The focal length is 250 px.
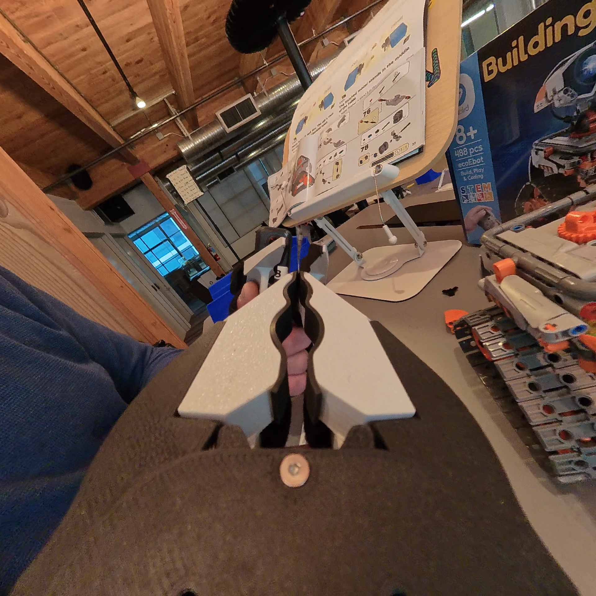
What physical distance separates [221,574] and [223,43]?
17.290 feet

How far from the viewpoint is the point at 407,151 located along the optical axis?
0.962 ft

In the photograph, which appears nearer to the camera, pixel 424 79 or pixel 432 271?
pixel 424 79

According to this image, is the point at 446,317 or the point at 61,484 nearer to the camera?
the point at 61,484

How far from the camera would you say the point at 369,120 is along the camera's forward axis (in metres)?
0.347

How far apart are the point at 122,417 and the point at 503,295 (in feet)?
0.606

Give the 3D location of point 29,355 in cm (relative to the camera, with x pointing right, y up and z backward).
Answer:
(-25.2, -5.4, -23.5)

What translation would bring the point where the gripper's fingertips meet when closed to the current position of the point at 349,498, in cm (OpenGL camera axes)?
(0.9, -5.1, 10.7)

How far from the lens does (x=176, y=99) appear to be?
13.536ft

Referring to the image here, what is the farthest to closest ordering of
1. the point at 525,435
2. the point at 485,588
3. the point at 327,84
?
the point at 327,84 → the point at 525,435 → the point at 485,588

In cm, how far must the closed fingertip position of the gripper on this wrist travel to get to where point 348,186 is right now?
25.0

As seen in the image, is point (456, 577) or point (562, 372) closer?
point (456, 577)

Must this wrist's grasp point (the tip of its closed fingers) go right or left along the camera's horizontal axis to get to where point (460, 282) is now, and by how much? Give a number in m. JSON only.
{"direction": "right", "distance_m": 0.217}

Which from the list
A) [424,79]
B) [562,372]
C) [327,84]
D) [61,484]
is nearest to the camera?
[562,372]

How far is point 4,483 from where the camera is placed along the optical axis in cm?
17.5

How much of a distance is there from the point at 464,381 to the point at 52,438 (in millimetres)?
361

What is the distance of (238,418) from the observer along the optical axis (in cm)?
6.4

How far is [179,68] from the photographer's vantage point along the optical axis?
115.34 inches

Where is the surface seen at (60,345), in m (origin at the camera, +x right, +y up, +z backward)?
(-0.259, -0.052, -0.273)

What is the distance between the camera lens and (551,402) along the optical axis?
13.6cm

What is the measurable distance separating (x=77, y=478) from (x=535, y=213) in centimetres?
41.2

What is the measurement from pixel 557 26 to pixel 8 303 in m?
0.549

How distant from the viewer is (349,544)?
0.133 ft

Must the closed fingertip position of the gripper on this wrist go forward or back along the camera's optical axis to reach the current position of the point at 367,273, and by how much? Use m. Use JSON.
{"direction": "forward", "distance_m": 0.326}

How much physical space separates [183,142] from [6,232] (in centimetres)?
450.4

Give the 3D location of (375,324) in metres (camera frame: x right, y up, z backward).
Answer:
(0.029, -0.010, -0.094)

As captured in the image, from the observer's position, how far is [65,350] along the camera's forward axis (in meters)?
0.276
